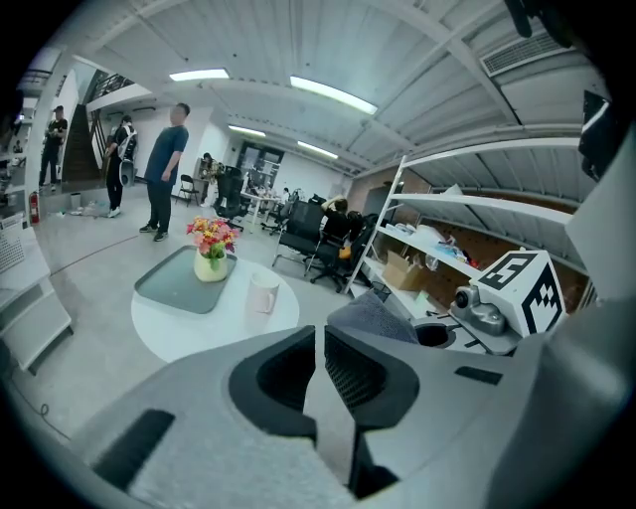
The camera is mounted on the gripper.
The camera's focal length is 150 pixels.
### Looking at this photo, what's the depth of the surface at <218, 300>? (Unit: meters) Answer in a sentence.
The estimated depth of the surface at <218, 300> from the camera is 0.35 meters.

### Looking at this photo, what's the depth of the surface at <331, 178>? (Unit: meters) Answer in a sentence.
The estimated depth of the surface at <331, 178> from the camera is 4.85 meters.

### Looking at this photo, what's the depth of the surface at <214, 150>? (Unit: meters) Answer in a sentence.
The estimated depth of the surface at <214, 150> from the camera is 3.39 meters.

### Looking at this photo, what's the depth of the surface at <337, 133>? (Unit: meters) Answer in a sentence.
The estimated depth of the surface at <337, 133> from the camera is 3.13 meters.

### Looking at this photo, what's the depth of the surface at <331, 117>? (Unit: meters) Answer in a sentence.
The estimated depth of the surface at <331, 117> from the camera is 2.52 meters.

